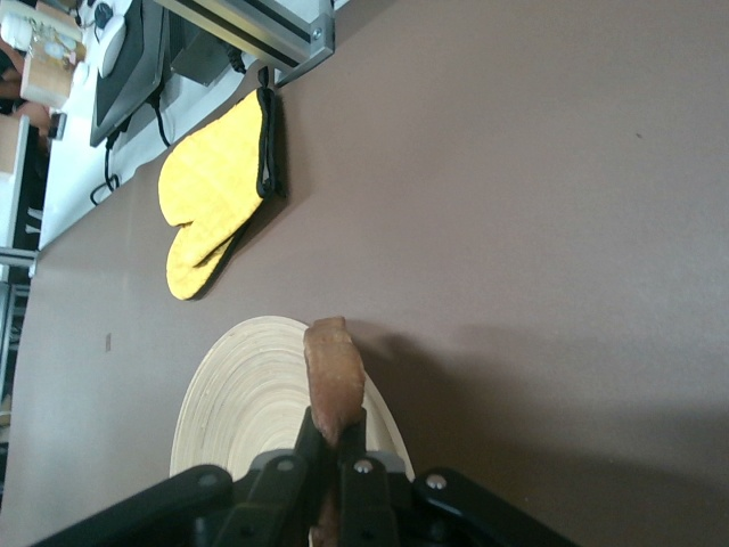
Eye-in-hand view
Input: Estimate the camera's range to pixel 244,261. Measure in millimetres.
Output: 471 millimetres.
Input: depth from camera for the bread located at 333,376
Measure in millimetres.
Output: 155 millimetres.
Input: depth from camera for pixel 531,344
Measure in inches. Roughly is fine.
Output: 10 inches.
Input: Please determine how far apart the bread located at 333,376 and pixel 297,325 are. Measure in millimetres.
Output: 181 millimetres.
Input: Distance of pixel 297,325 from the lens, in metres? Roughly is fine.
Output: 0.33 metres.
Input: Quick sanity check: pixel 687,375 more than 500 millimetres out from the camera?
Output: No.
